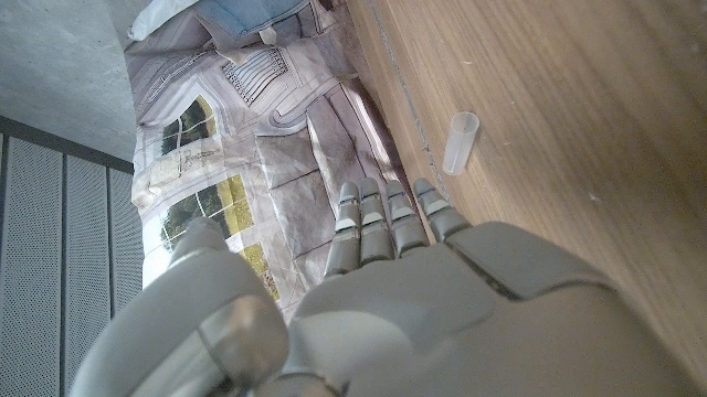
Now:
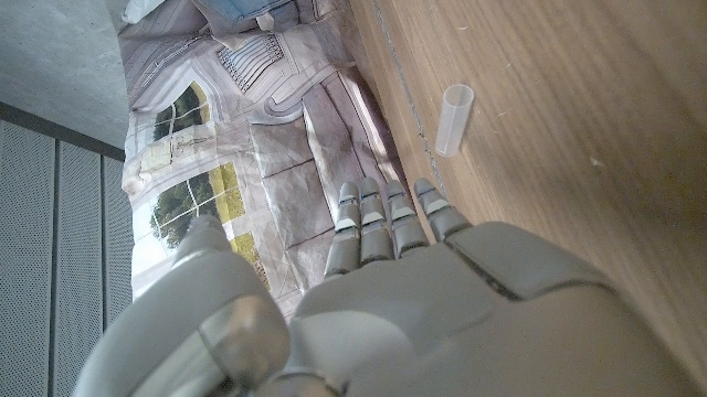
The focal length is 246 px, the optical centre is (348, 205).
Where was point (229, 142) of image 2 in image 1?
[236, 155]
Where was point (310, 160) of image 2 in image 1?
[316, 170]
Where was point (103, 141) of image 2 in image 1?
[109, 154]
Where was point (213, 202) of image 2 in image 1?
[222, 214]
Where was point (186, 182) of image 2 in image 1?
[195, 195]
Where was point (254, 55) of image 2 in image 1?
[259, 69]
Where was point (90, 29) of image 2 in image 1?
[97, 46]
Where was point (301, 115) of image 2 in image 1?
[305, 126]
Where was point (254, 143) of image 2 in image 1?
[260, 155]
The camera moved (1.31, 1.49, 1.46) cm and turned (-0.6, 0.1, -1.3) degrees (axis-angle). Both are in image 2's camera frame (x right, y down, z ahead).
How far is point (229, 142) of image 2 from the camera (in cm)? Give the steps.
Same point in image 1: (236, 155)
Lens distortion: small
Corrected for the turn = (236, 155) rotated by (0.6, -0.1, 1.3) degrees = (236, 150)
Shift in y = 150 - 142 = 8 px, too small to triangulate
Estimated depth ≈ 69.8 cm
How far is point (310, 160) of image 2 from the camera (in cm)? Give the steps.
Same point in image 1: (316, 170)
Lens distortion: small
Corrected for the turn = (316, 170) rotated by (0.6, -0.1, 1.3) degrees = (316, 167)
Shift in y = 167 - 160 = 7 px, too small to triangulate
Estimated depth ≈ 66.8 cm
